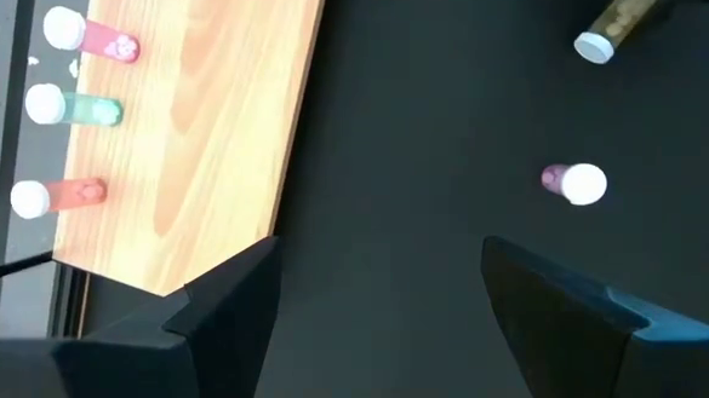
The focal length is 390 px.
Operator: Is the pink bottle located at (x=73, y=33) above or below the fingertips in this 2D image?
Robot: above
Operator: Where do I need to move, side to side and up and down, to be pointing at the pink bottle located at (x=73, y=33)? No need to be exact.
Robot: 20 cm left and 6 cm up
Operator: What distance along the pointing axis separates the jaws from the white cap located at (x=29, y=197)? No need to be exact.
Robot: 17 cm
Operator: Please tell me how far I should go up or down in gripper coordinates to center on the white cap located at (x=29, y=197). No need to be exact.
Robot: 5 cm down
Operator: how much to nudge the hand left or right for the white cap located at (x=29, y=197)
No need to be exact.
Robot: 25 cm left
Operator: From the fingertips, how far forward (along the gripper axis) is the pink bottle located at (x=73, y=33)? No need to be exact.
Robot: 19 cm
